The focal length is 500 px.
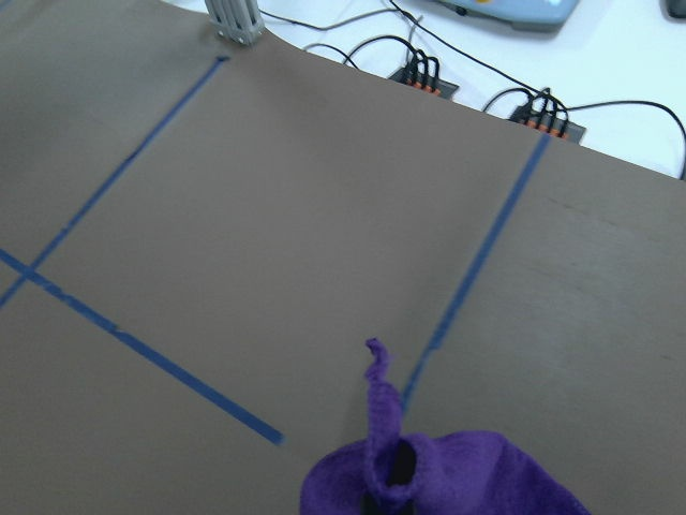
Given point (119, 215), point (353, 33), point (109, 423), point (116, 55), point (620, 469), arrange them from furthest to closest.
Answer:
point (353, 33) → point (116, 55) → point (119, 215) → point (109, 423) → point (620, 469)

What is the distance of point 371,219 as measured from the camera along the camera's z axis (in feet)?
1.632

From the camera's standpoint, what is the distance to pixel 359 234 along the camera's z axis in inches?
19.32

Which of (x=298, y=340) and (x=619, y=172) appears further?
(x=619, y=172)

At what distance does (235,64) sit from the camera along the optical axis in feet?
2.052

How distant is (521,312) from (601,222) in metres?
0.124

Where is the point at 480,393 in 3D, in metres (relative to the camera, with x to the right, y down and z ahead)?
(0.112, 0.113, 0.406)

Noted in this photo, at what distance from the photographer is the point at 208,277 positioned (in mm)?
485

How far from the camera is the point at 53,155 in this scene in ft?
1.921

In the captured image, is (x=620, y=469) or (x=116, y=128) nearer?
(x=620, y=469)

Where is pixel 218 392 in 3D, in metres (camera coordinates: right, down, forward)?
(-0.109, 0.118, 0.430)

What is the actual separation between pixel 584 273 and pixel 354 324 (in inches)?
8.37

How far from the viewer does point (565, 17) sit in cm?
71.5

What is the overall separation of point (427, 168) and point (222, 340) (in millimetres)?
269

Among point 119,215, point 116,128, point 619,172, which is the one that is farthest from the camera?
point 116,128

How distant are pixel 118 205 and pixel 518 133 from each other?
438 millimetres

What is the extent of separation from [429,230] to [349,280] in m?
0.093

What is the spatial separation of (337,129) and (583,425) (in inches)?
14.89

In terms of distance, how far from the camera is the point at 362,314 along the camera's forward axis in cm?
45.0

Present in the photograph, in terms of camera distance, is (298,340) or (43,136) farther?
(43,136)

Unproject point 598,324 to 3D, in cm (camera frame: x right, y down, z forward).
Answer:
(21.7, 5.9, 42.3)

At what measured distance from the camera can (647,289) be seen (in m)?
0.432

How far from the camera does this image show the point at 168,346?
17.91 inches
